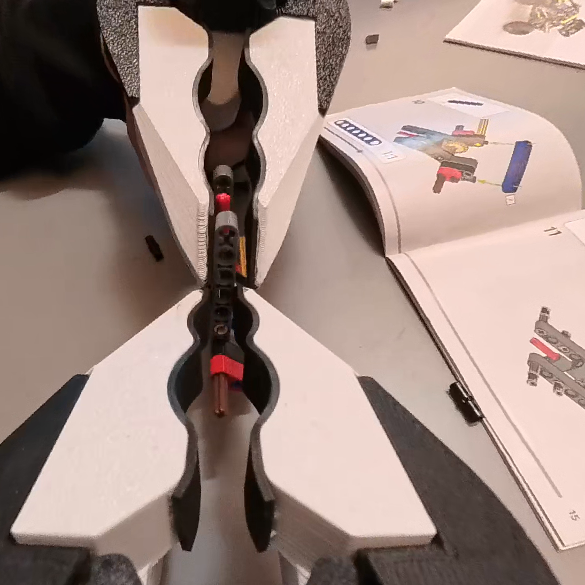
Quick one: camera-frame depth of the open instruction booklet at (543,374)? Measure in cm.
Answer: I'd estimate 19.1 centimeters.
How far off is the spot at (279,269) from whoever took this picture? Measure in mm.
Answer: Estimated at 225 millimeters.
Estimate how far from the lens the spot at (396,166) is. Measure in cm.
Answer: 23.8 centimeters or so.
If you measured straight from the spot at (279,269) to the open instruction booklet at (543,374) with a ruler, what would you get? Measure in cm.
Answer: approx 12.1 centimeters
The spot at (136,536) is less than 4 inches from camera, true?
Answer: yep
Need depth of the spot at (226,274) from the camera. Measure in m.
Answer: Roughly 0.139 meters.
